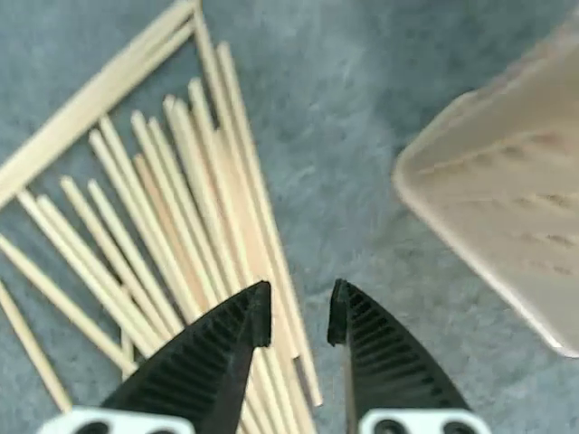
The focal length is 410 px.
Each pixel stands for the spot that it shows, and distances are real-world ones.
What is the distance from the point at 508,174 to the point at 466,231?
0.249 feet

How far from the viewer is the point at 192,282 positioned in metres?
0.210

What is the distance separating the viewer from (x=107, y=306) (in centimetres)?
20.4

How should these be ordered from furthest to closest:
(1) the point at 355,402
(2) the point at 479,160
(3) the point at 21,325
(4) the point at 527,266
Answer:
(3) the point at 21,325 → (4) the point at 527,266 → (2) the point at 479,160 → (1) the point at 355,402

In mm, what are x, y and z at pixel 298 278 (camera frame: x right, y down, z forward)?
(-1, 32, 214)

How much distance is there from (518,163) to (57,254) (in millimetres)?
212

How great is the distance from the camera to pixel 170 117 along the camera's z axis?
0.214 m

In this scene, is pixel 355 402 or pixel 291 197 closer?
pixel 355 402

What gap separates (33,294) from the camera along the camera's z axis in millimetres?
209

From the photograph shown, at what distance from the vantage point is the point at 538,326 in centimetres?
21.3

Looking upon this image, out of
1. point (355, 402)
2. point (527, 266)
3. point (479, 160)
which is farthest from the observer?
point (527, 266)

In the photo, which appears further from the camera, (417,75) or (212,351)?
(417,75)

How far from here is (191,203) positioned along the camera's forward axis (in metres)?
0.211

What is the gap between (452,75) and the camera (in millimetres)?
222

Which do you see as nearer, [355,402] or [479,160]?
[355,402]

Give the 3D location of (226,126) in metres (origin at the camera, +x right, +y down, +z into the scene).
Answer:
(-0.039, -0.048, 0.214)

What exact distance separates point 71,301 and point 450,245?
0.649ft

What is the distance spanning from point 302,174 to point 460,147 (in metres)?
0.098

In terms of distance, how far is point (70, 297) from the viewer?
21.0 cm

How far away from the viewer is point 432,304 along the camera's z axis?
21.5cm

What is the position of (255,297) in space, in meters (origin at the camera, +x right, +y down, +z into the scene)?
(-0.013, 0.024, 0.122)

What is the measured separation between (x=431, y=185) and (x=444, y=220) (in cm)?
3.1

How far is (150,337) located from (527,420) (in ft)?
0.655
